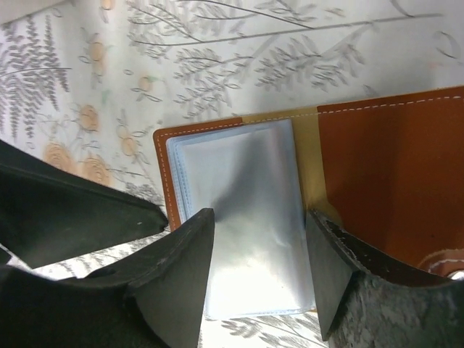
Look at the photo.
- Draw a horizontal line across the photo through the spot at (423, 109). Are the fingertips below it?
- Yes.
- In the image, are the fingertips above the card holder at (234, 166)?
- No.
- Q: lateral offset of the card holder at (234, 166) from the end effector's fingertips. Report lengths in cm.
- 1.2 centimeters left.
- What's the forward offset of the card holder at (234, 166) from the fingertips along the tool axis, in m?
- 0.015 meters.
